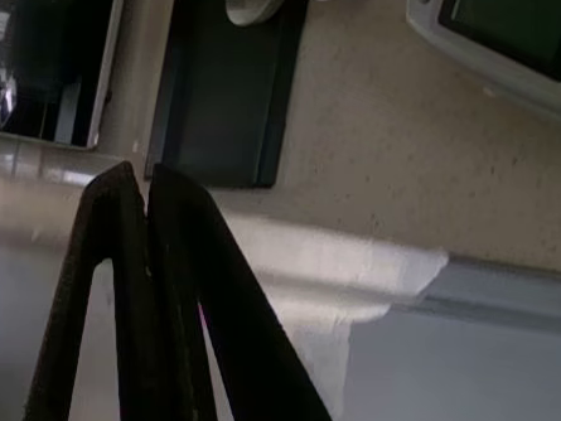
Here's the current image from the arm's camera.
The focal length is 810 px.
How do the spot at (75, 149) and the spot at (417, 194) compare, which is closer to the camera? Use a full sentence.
Of the spot at (75, 149) and the spot at (417, 194), the one in front from the camera's view is the spot at (417, 194).
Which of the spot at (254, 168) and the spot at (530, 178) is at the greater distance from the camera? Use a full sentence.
Given the spot at (254, 168) and the spot at (530, 178), the farther one from the lens is the spot at (254, 168).
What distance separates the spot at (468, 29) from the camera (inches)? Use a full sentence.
Measured from the camera, the spot at (468, 29) is 15.6 inches away.
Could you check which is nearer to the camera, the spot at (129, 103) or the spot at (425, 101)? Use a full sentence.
Measured from the camera, the closer of the spot at (129, 103) and the spot at (425, 101) is the spot at (425, 101).
